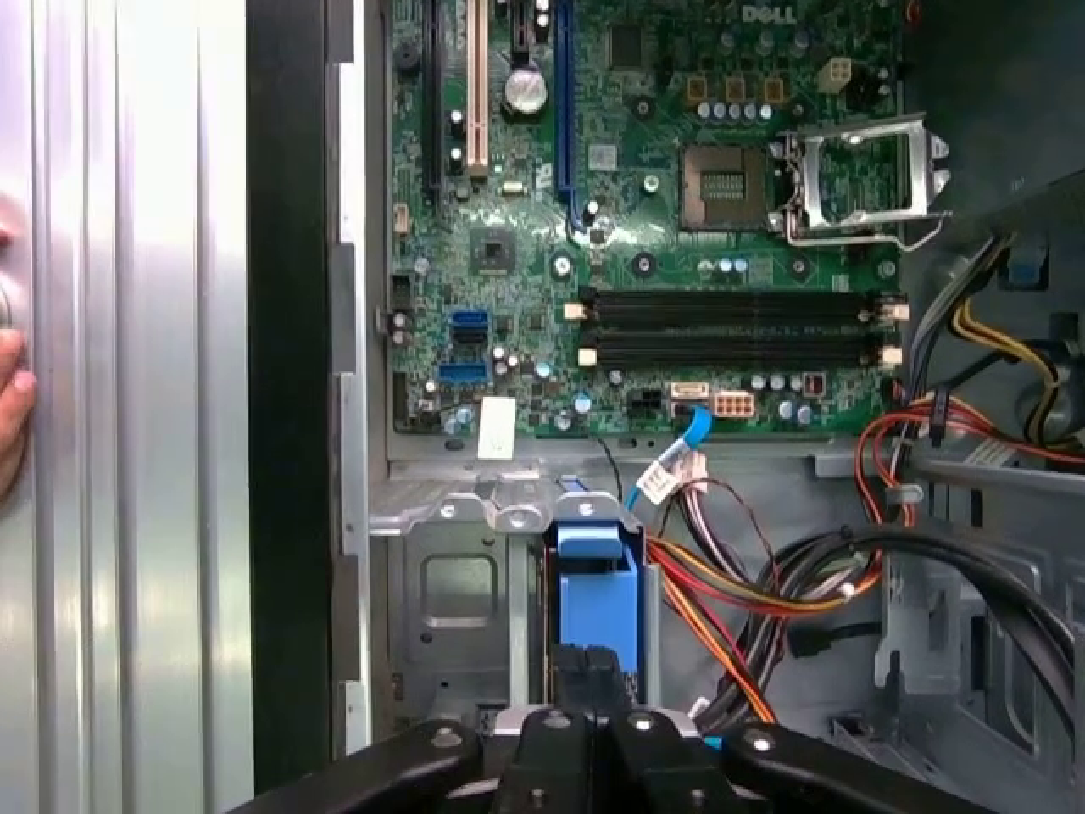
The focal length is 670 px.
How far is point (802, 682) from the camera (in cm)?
33.8
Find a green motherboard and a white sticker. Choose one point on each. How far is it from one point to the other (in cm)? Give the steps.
Green motherboard: at (645, 236), depth ≈ 31.8 cm
White sticker: at (494, 428), depth ≈ 25.7 cm
Difference across the image ≈ 11.2 cm
Depth difference = 31.8 − 25.7 = 6.1 cm
Total distance = √(difference across the image² + depth difference²) = √(11.2² + 6.1²) = 12.8 cm
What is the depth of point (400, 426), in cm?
31.3
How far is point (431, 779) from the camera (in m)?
0.098
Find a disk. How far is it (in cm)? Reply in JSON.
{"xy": [594, 594], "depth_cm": 17.8}
